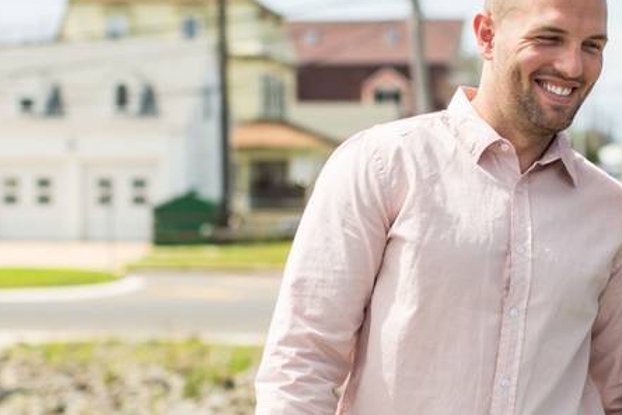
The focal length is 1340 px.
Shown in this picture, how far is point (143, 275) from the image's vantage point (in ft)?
98.1

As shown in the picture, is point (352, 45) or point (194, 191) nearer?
point (194, 191)

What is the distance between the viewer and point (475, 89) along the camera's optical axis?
9.29 feet

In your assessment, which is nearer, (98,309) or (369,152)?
(369,152)

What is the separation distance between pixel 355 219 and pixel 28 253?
3916 cm

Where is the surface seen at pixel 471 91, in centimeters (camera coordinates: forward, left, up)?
(285, -34, 25)

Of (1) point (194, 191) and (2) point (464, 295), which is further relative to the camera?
(1) point (194, 191)

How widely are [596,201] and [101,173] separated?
158 ft

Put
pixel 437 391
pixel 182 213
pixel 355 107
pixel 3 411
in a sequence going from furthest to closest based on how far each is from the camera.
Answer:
pixel 355 107
pixel 182 213
pixel 3 411
pixel 437 391

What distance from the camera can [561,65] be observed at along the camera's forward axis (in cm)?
255

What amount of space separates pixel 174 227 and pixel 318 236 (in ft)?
128

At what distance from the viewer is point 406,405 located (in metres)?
2.51

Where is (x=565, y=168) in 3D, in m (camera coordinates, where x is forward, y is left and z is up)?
(2.68, -0.51, 0.08)

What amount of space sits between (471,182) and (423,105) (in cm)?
2039

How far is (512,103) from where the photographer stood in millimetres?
2603

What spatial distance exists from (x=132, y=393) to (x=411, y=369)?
8884 millimetres

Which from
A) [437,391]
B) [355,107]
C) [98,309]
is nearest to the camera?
[437,391]

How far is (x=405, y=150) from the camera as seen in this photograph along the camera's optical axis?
2582mm

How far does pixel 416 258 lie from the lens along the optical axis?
251 cm

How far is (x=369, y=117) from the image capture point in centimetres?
6284

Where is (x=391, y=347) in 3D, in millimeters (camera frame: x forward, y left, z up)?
(2516, -152, -263)

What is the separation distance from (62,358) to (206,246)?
85.7 feet

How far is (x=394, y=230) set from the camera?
2544mm
